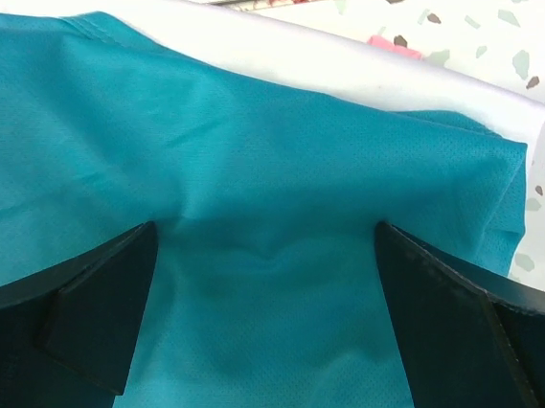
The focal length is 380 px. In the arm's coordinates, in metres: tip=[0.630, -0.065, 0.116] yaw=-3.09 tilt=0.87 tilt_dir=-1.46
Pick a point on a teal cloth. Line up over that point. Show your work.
Teal cloth: pixel (95, 132)
Going straight down, the gripper lands at: (264, 232)
Offset right in the picture ≈ -0.062 m
Offset up in the picture ≈ 0.038 m
Picture right, in the arm's axes = (cos(yaw), sin(yaw)) = (cos(-3.09), sin(-3.09)) = (-0.999, -0.052)
Picture up, in the arm's axes = (-sin(yaw), cos(yaw)) = (0.052, -0.999)
Move = offset right × picture right + offset up × picture up = -0.062 × (-0.999, -0.052) + 0.038 × (0.052, -0.999) = (0.064, -0.035) m
New position = tip + move = (0.630, -0.065) + (0.064, -0.035) = (0.694, -0.100) m
Distance to move = √(0.064² + (-0.035)²) = 0.073 m
Already lined up (within 0.02 m)? 0.073 ≥ 0.02, so no
